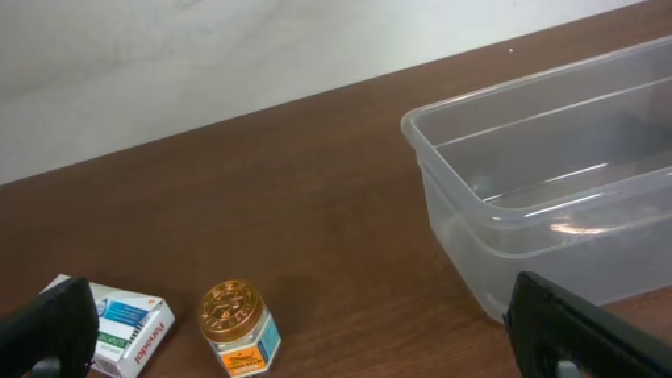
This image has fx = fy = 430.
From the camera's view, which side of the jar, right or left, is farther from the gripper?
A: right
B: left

B

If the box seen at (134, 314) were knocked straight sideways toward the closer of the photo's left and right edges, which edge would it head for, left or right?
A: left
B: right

A

